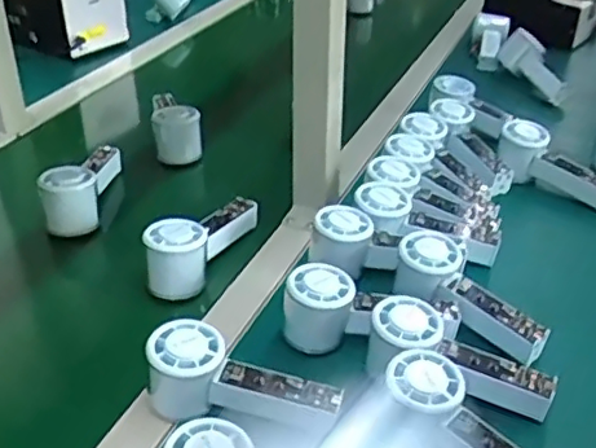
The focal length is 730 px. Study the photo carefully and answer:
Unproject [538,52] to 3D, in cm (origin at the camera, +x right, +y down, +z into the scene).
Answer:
(40.4, -28.8, 121.1)

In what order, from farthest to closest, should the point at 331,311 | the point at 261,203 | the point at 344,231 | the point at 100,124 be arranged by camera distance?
the point at 100,124
the point at 261,203
the point at 344,231
the point at 331,311

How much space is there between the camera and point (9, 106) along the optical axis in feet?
3.18

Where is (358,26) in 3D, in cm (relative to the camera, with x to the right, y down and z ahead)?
(11.9, -38.5, 142.6)

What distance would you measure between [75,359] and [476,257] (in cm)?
69.2

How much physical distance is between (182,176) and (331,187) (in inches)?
9.01

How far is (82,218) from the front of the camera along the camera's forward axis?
77.7 centimetres

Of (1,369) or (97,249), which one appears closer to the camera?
(97,249)

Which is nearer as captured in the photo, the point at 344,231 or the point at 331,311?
the point at 331,311

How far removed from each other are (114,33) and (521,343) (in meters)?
0.85

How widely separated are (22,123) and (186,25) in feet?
1.44

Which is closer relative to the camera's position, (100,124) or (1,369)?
(1,369)

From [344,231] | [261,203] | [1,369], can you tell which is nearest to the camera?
[344,231]

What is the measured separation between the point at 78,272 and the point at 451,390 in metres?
0.49

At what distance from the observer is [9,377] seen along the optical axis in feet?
3.77

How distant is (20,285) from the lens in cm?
109.6

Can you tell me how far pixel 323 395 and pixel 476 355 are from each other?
5.14 inches

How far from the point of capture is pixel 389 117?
1.23m

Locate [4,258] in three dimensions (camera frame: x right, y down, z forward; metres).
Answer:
(-0.419, 0.049, 1.068)

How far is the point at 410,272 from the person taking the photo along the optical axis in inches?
26.76

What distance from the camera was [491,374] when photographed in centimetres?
57.9

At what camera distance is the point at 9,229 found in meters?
1.05

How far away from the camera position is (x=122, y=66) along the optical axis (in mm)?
1266
